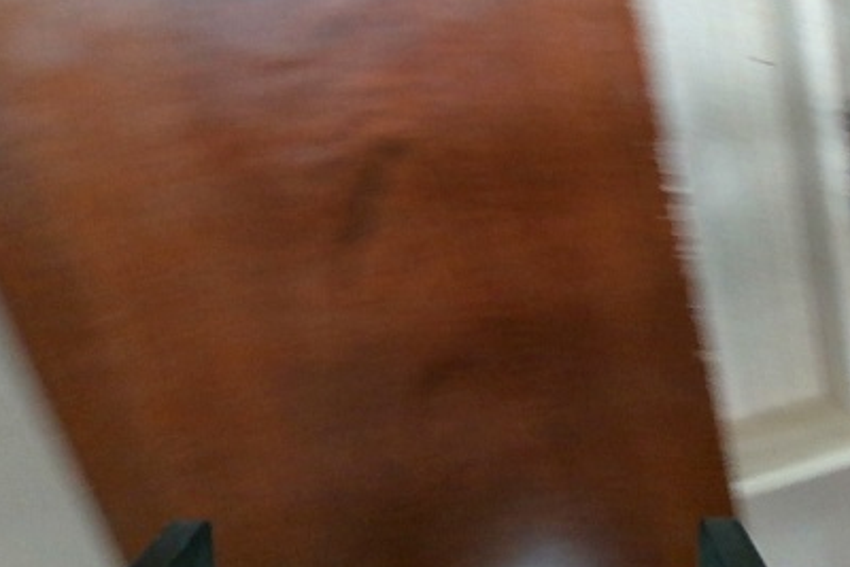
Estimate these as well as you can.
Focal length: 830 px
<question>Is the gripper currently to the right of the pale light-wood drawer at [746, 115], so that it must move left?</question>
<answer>no</answer>
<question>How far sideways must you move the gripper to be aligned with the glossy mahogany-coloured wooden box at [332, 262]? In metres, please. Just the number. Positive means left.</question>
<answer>0.055</answer>
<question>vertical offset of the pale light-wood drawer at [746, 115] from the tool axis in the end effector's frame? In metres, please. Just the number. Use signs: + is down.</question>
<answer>-0.096</answer>
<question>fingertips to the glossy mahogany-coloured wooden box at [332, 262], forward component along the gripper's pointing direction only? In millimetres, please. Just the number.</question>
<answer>145</answer>
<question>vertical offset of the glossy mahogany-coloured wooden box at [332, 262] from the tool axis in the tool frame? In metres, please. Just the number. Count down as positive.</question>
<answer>-0.037</answer>
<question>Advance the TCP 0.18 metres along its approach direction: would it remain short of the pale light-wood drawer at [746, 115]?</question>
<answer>yes</answer>
